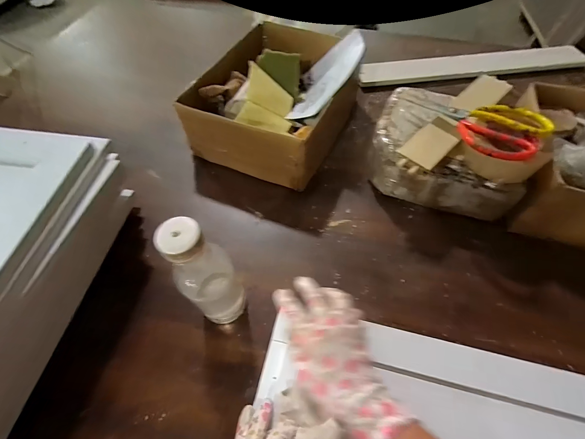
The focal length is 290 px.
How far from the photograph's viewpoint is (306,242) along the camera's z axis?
1.570ft

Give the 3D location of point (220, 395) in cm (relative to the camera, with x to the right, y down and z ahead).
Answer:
(-9.0, 22.1, 36.2)

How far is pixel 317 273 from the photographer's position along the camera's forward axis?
450 mm

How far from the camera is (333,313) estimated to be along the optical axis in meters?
0.319

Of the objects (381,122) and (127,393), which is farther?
(381,122)

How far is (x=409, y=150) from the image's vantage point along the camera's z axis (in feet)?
1.387

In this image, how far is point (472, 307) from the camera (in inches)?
16.42

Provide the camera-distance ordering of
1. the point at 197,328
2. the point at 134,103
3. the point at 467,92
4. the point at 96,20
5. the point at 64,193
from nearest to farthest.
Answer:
the point at 64,193
the point at 197,328
the point at 467,92
the point at 96,20
the point at 134,103

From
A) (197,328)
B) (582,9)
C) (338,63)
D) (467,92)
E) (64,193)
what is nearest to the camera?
(64,193)

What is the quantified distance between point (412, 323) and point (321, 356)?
0.634ft

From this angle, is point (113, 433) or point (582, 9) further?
point (582, 9)

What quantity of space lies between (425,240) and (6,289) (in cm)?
53.5

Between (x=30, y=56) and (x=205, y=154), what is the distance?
593 mm

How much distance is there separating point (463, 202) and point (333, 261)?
0.742 ft

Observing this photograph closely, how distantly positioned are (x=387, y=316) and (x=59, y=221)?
0.432 meters

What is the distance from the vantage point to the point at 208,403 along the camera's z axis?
0.358m

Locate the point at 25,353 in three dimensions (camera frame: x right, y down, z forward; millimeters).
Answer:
(-294, 148, 318)

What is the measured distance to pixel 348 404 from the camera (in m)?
0.258

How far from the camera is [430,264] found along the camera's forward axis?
45.0cm

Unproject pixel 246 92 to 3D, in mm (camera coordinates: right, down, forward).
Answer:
(-85, -233, 531)

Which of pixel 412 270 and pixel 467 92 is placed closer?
pixel 412 270

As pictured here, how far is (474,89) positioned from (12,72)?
998 mm

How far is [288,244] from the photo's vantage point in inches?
18.64
